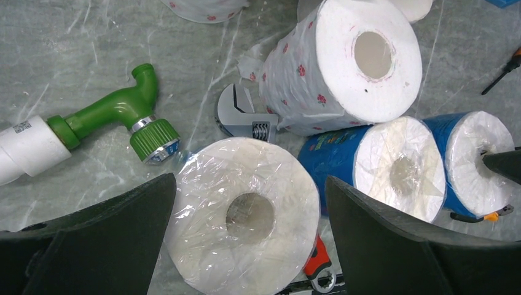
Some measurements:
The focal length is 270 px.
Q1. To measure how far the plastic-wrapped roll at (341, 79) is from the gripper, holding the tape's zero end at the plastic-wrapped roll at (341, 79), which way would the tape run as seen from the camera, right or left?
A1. left

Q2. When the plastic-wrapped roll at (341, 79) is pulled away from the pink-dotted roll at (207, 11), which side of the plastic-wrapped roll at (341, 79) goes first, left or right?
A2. right

